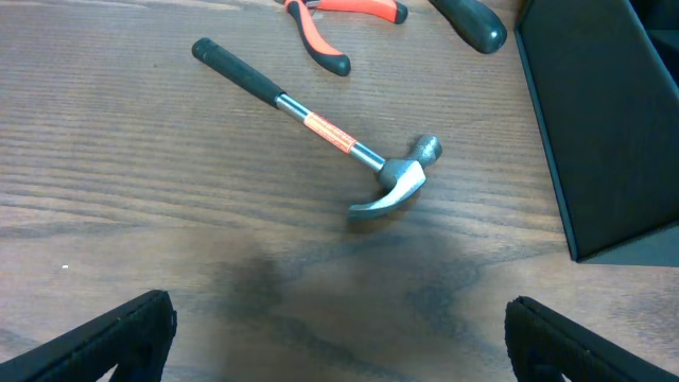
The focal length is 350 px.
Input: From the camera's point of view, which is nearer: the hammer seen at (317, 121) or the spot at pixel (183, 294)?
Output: the spot at pixel (183, 294)
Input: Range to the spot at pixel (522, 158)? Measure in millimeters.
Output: 204 mm
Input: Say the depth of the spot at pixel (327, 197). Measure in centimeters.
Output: 19.4 cm
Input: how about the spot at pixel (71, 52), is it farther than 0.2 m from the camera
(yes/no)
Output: yes
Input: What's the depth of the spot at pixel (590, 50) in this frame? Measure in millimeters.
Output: 168 mm
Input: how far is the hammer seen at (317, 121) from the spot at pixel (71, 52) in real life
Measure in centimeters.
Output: 19.6 cm
